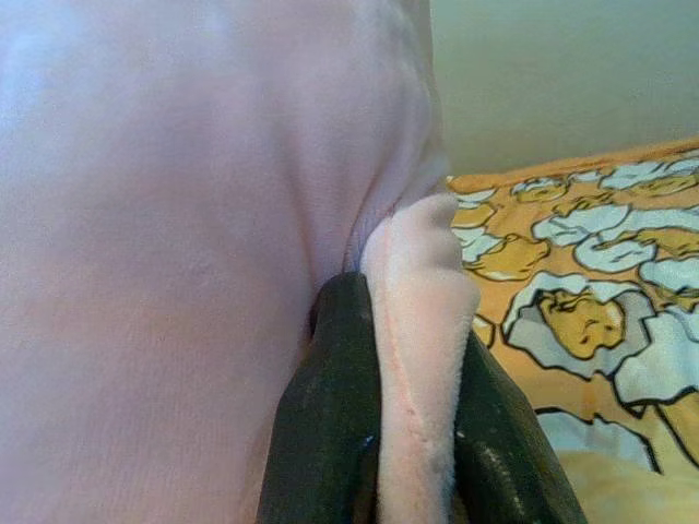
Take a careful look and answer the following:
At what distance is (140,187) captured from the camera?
0.079 m

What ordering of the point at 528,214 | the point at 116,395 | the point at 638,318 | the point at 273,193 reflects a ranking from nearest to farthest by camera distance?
the point at 116,395 < the point at 273,193 < the point at 638,318 < the point at 528,214

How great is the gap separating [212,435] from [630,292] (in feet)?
1.724

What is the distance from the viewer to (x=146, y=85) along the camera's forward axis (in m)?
0.086

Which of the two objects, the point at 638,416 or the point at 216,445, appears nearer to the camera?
the point at 216,445

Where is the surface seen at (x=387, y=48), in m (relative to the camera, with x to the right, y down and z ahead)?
(0.009, -0.051, 0.106)

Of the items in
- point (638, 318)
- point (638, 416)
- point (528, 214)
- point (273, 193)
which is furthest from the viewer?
point (528, 214)

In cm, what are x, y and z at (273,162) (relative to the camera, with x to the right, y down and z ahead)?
(-1.6, -2.0, 9.1)

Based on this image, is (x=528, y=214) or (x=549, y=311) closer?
(x=549, y=311)

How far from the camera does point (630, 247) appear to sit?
564 mm

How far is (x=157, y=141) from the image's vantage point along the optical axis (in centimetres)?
8.3

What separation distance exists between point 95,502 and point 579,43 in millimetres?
1034

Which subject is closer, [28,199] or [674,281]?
[28,199]

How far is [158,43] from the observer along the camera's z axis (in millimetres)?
90

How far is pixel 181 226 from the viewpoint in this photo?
0.080 metres

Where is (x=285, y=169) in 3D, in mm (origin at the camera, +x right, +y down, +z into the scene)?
(-13, -19, 92)

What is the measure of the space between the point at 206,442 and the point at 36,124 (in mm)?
65

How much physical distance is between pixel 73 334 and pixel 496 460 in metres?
0.066

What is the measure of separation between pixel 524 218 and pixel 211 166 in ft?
2.367

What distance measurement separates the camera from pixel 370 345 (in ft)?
0.231

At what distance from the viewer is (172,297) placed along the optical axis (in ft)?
0.254

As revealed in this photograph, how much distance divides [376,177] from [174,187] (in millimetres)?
43

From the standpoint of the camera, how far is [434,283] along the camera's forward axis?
78mm
